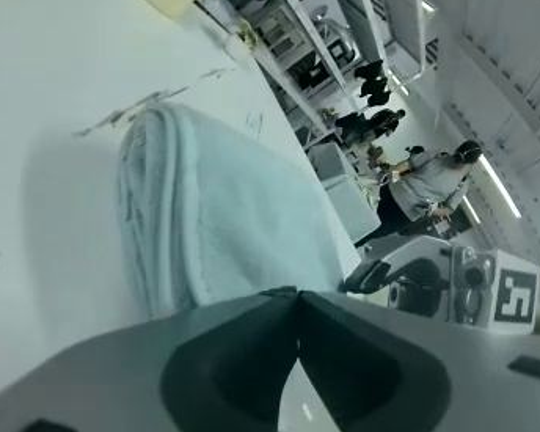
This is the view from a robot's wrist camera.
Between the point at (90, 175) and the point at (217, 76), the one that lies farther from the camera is the point at (217, 76).
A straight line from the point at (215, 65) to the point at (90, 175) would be 33 cm long.
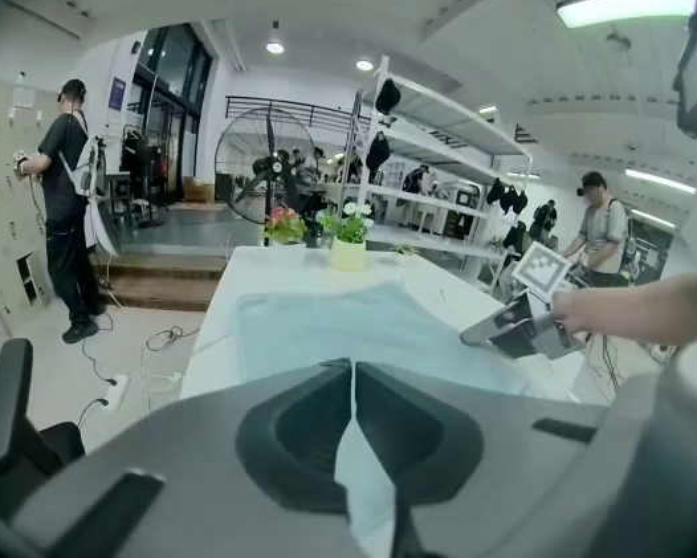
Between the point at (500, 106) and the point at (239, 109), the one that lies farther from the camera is the point at (239, 109).
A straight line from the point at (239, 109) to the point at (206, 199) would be 352 cm long.
